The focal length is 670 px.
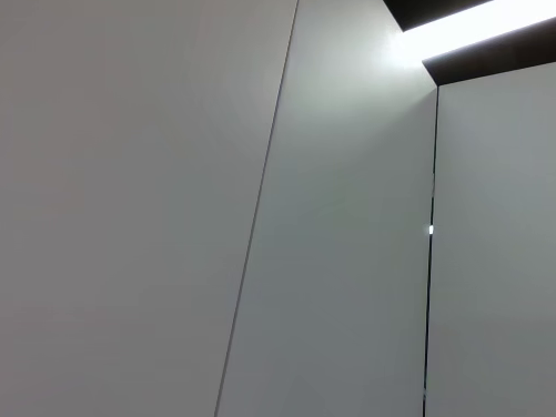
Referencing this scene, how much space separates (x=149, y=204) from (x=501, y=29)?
2388 millimetres

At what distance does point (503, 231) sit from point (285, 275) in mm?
473

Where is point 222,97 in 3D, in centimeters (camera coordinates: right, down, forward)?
(-5.1, -10.3, 62.7)

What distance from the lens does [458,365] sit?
37.78 inches

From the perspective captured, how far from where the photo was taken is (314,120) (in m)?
0.784

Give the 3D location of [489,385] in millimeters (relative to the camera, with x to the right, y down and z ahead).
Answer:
(287, 241, 916)

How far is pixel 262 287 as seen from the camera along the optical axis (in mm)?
650

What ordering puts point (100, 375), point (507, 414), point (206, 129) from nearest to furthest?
point (100, 375) → point (206, 129) → point (507, 414)

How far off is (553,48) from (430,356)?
234.1 cm

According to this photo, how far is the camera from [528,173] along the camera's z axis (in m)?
1.042

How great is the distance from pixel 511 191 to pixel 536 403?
1.092 feet

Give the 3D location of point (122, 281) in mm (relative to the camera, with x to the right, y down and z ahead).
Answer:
(-113, 53, 497)

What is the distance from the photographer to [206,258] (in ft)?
1.909

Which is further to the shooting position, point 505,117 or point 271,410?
point 505,117

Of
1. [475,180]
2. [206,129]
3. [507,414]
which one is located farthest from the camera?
[475,180]

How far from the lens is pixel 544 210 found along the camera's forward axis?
3.262ft

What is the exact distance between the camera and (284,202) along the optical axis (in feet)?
2.307

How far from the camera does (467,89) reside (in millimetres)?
1206

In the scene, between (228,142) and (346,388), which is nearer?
(228,142)

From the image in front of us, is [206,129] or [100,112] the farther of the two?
[206,129]

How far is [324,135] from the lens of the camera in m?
0.800

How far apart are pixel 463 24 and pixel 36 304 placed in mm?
2506

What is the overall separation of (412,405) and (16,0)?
0.721 m
